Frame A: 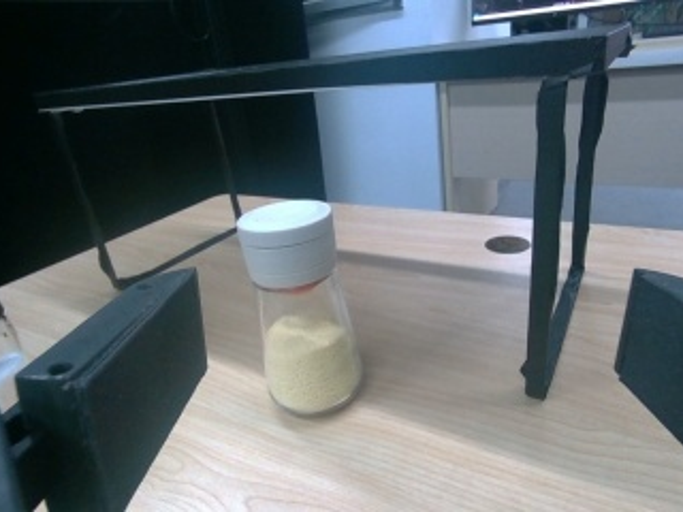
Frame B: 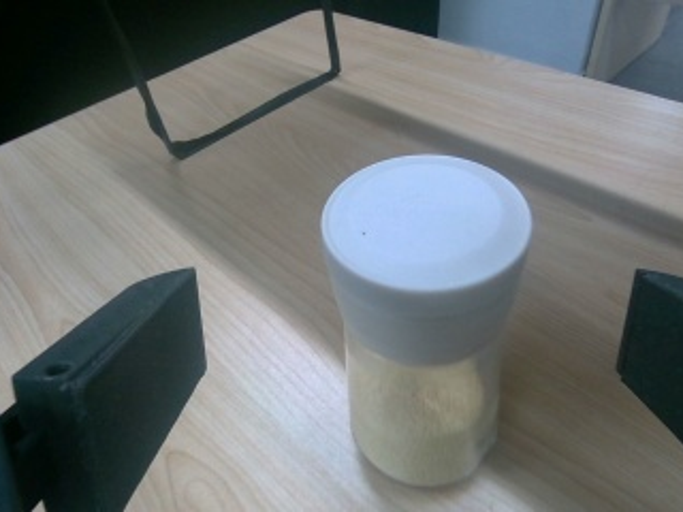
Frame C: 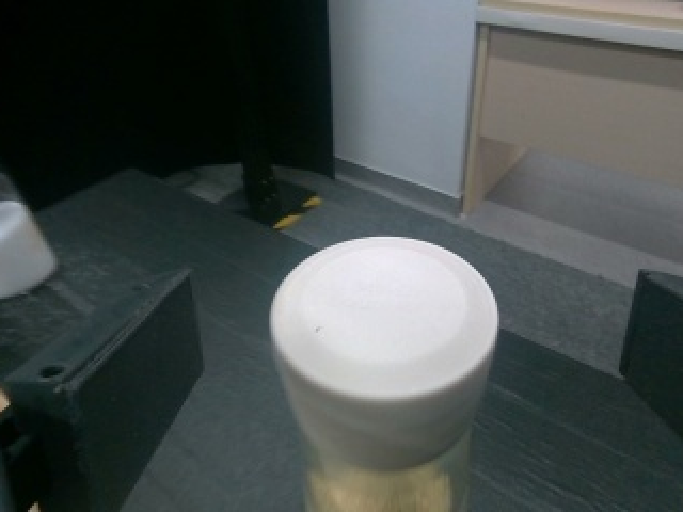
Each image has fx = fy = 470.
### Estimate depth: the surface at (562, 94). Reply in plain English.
Approximately 143.1 centimetres.

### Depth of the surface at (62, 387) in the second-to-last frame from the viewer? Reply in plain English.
6.1 centimetres or so.

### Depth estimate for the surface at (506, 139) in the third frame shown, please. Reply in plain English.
The camera is 165.1 centimetres from the surface at (506, 139) in the third frame shown.

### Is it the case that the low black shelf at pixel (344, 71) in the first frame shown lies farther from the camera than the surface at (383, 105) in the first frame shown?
No

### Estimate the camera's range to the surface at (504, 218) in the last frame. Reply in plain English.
Roughly 187.9 centimetres.

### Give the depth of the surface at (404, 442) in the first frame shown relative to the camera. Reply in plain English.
That's 34.0 centimetres.

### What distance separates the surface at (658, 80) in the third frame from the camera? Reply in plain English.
Looks like 123.3 centimetres.

